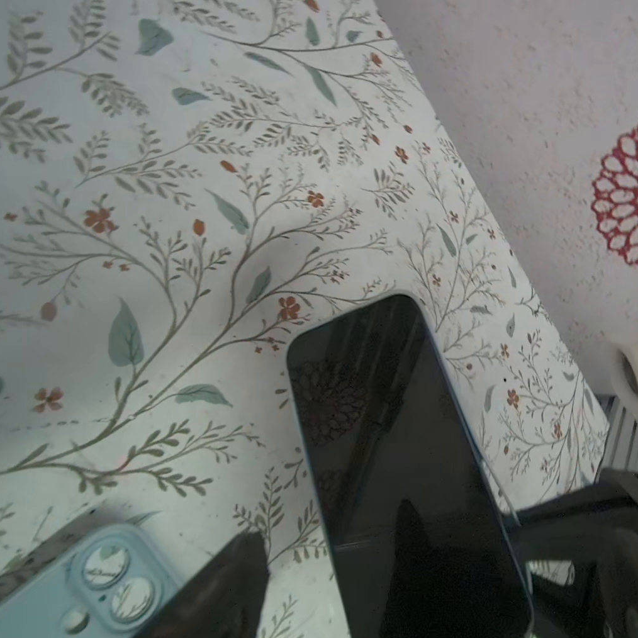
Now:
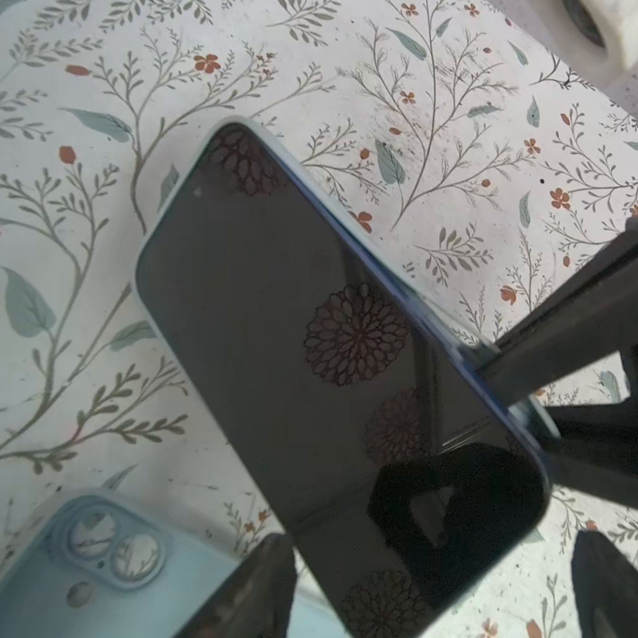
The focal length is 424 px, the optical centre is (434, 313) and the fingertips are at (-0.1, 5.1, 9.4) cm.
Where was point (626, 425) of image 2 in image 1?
[571, 604]
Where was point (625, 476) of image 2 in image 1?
[567, 637]
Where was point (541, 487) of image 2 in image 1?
[528, 621]
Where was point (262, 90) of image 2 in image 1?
[345, 235]
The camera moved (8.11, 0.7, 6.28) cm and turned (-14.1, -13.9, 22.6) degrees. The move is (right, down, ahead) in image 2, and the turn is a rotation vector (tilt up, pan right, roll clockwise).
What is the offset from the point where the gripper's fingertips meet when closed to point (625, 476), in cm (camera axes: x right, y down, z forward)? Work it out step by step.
Same point in image 1: (567, 637)
Lens distortion: small
Without the rotation = (567, 637) rotated by (14.1, 13.9, -22.6) degrees = (763, 437)
Shift in x = 763 - 625 = 138 px
Pixels from centre = 763 - 434 = 329 px
Depth = (focal length * move right - pixels from centre * move ahead) / shift = (424 * 8.11 - 329 * 6.28) / 138 = (3438.64 - 2066.12) / 138 = 1372.52 / 138 = 9.9 cm
Right of the camera ≈ 4.5 cm
Down from the camera ≈ 3.6 cm
From the fingertips = (right, down, depth) - fingertips = (4.5, 3.6, 9.9) - (-0.1, 5.1, 9.4) = (4.6, -1.5, 0.5) cm
If I closed now, would that point be between the fingertips? maybe
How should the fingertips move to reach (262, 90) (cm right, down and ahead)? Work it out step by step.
Same point in image 1: (345, 235)
Lens distortion: small
Without the rotation = (345, 235) rotated by (14.1, 13.9, -22.6) degrees = (400, 149)
Shift in x = 400 - 262 = 138 px
Pixels from centre = 400 - 434 = -34 px
Depth = (focal length * move right - pixels from centre * move ahead) / shift = (424 * 8.11 - (-34) * 6.28) / 138 = (3438.64 - (-213.52)) / 138 = 3652.16 / 138 = 26.5 cm
Right of the camera ≈ -10.6 cm
Down from the camera ≈ -13.0 cm
From the fingertips = (right, down, depth) - fingertips = (-10.6, -13.0, 26.5) - (-0.1, 5.1, 9.4) = (-10.5, -18.1, 17.1) cm
If I closed now, would that point be between the fingertips? no
